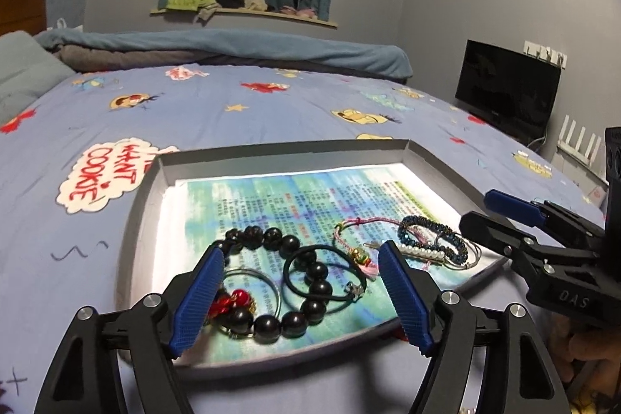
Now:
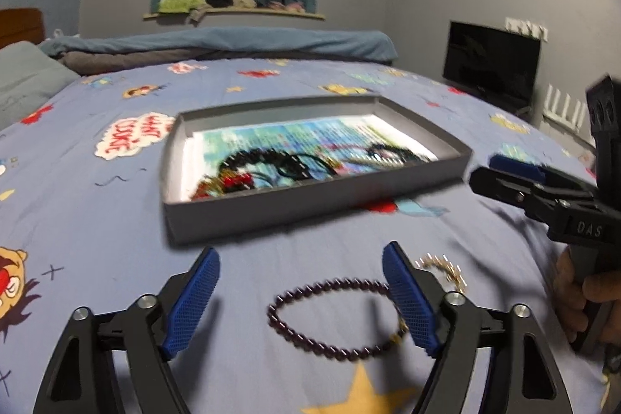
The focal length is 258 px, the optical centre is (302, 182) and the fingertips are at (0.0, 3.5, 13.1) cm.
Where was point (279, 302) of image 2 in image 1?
out of view
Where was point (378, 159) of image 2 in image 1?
[413, 246]
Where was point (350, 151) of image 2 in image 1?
[378, 229]
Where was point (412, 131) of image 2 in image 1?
[449, 194]
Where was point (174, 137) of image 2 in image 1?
[149, 191]
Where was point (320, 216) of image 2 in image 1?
[342, 354]
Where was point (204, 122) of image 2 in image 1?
[190, 168]
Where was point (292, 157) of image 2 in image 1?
[306, 249]
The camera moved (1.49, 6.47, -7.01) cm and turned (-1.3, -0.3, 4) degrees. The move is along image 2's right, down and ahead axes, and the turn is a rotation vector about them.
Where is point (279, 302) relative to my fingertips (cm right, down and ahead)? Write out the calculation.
Match in image 1: out of view, so can't triangulate
Depth by eye ~ 12.3 cm
Right of the camera ~ -1.2 cm
Down from the camera ~ 6.2 cm
Offset = (right, down, depth) - fingertips = (-1.2, 6.2, 12.3) - (0.0, 3.5, 13.1) = (-1.2, 2.7, -0.8) cm
Between the fingers? no
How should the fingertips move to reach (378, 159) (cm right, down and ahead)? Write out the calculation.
Match in image 1: (413, 246)
Lens distortion: small
With the camera's turn undone = (413, 246) rotated by (1.3, 0.3, -4) degrees = (418, 232)
Parallax in y = 232 - 159 = 73 px
Pixels from centre = 232 - 182 = 50 px
Depth = (focal length * move down - pixels from centre * move ahead) / parallax = (258 * 6.47 - 50 * (-7.01)) / 73 = (1669.26 - (-350.5)) / 73 = 2019.76 / 73 = 27.7 cm
Right of the camera = (x - centre x) * depth / focal length = (378 - 302) * 27.7 / 258 = 8.2 cm
Down from the camera = (y - centre y) * depth / focal length = (159 - 182) * 27.7 / 258 = -2.5 cm
Offset = (right, down, depth) - fingertips = (8.2, -2.5, 27.7) - (0.0, 3.5, 13.1) = (8.2, -6.0, 14.6) cm
Between the fingers? no
